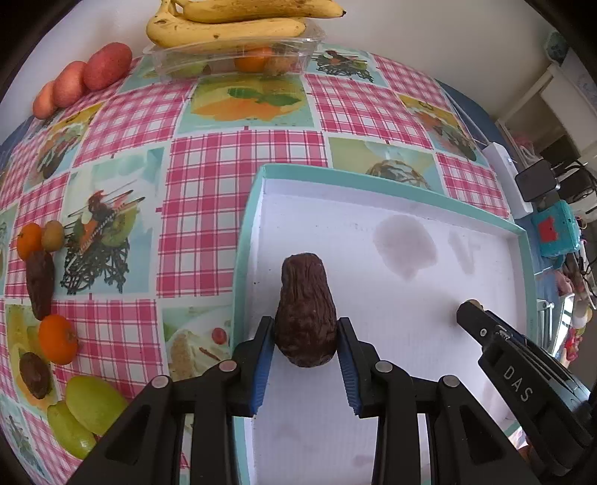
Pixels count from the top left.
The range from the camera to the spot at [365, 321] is 0.140 m.
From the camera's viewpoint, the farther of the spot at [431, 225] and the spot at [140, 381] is the spot at [431, 225].
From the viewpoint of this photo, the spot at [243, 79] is 0.178 m away.
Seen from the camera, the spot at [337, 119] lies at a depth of 0.176 m.
